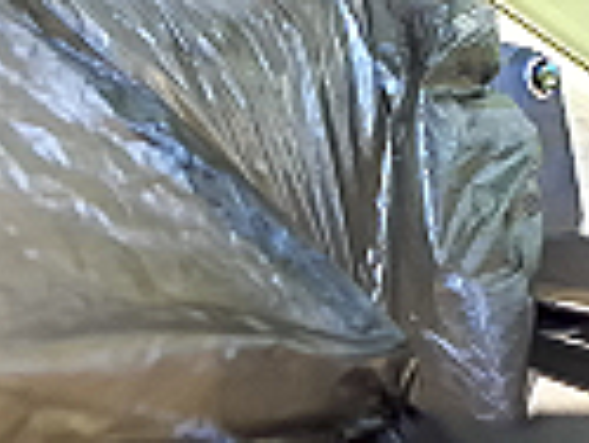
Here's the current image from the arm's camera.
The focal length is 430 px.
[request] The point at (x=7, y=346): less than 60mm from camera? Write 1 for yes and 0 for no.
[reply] 0
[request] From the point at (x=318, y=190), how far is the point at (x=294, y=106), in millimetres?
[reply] 29mm
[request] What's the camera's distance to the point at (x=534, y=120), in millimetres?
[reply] 550mm
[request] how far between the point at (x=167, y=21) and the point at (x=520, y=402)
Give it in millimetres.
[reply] 176mm
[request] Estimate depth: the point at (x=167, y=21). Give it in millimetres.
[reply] 134mm
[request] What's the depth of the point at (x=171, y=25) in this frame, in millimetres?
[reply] 134mm
